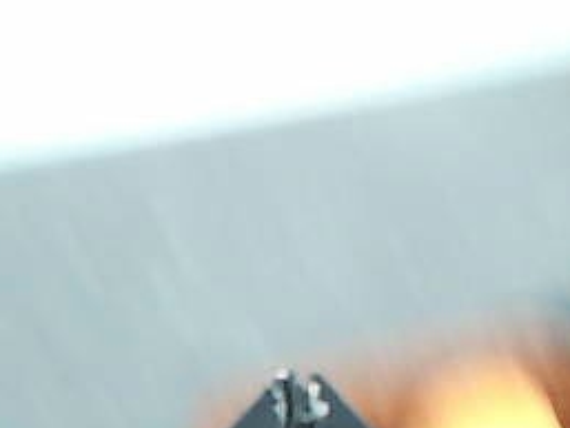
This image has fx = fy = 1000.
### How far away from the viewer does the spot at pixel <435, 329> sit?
Approx. 54.0 centimeters.

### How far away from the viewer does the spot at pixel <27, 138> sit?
Approx. 74.9 centimeters.

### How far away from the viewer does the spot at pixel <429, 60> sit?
Approx. 79.3 centimeters.

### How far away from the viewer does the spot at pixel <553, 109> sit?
Approx. 74.1 centimeters.

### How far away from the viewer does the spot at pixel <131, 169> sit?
Approx. 70.1 centimeters.

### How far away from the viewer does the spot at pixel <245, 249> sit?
Approx. 60.6 centimeters.

